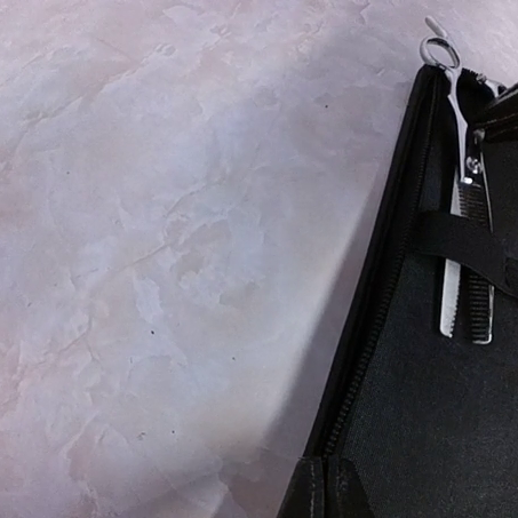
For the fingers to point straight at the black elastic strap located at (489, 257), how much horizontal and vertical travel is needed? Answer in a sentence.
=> Slide 6.2 centimetres to the right and 3.2 centimetres up.
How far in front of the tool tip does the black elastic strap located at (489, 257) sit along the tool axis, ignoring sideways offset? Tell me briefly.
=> Estimated 6.5 centimetres.
